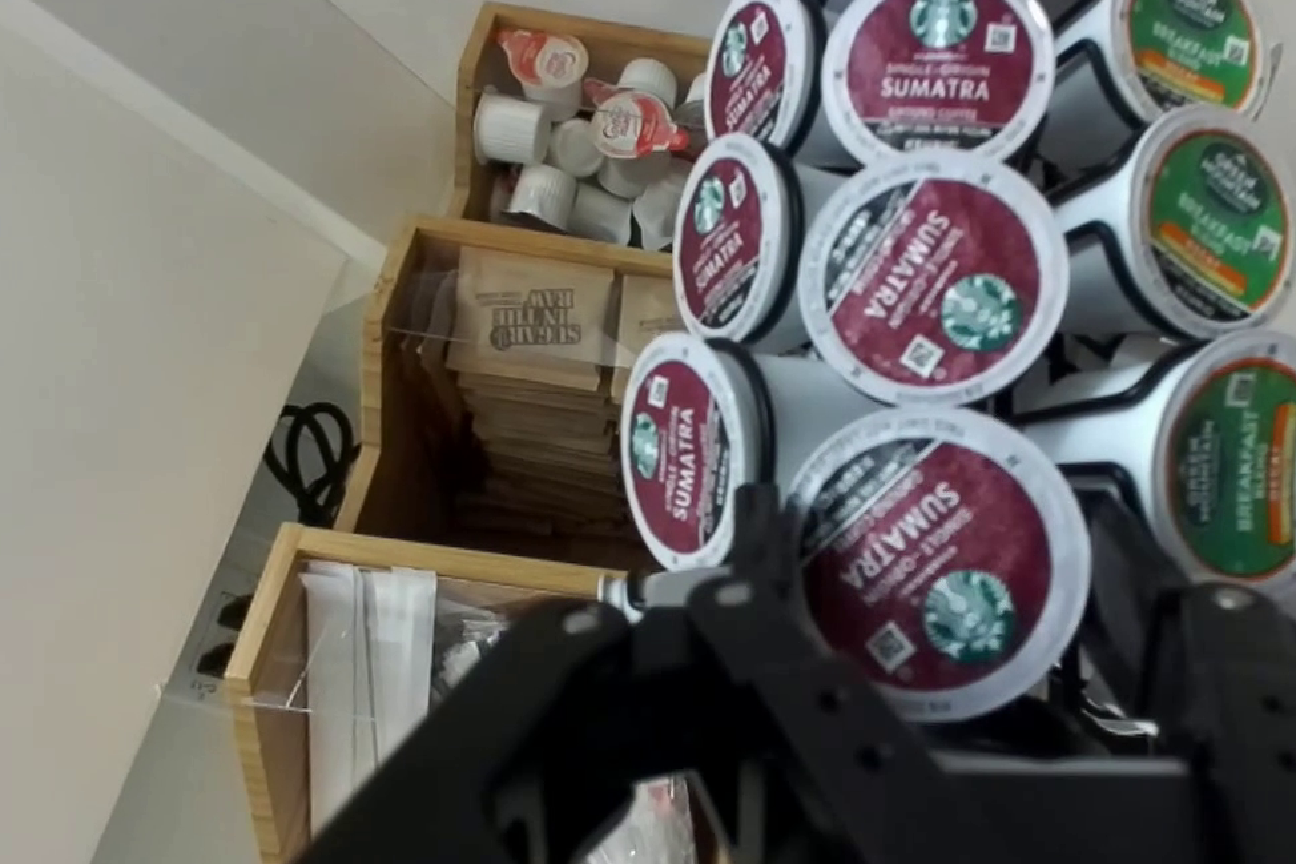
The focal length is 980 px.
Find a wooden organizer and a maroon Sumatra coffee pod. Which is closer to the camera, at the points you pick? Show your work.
Wooden organizer: pixel (415, 547), depth: about 32.5 cm
Maroon Sumatra coffee pod: pixel (950, 566), depth: about 14.4 cm
Compare the depths: 14.4 < 32.5
Closer: maroon Sumatra coffee pod
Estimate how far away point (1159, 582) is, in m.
0.133
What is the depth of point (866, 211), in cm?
15.8
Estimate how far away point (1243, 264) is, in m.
0.169
